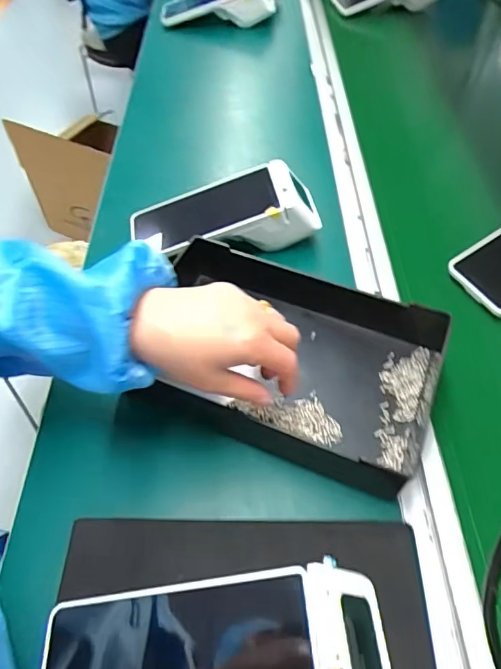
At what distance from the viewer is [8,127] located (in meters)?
1.34

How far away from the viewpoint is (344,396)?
0.43 metres

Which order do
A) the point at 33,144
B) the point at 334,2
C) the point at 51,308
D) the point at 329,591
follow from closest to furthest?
the point at 329,591, the point at 51,308, the point at 334,2, the point at 33,144

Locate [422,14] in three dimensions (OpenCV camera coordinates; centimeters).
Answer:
(36.3, -67.4, 102.6)

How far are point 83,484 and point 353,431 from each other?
229mm

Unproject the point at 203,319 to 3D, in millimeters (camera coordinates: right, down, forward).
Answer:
(-31, -10, 319)

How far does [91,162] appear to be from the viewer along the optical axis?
49.65 inches

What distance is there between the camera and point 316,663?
0.26m

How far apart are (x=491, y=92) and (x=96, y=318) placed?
57.17 inches

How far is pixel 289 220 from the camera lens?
506mm

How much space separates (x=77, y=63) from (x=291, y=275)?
179.2cm

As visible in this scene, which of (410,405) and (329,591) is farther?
(410,405)

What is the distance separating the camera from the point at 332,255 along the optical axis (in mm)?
778

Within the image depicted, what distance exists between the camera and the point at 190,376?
323 mm

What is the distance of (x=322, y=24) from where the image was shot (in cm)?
102.7

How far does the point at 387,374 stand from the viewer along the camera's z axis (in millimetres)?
437

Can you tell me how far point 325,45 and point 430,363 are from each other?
3.143 feet

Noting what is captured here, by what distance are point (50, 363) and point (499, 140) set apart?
5.280 feet

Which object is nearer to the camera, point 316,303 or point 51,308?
point 51,308

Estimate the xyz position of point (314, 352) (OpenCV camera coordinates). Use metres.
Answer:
(0.060, 0.017, 0.457)

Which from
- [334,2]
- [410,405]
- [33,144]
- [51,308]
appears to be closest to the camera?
[51,308]
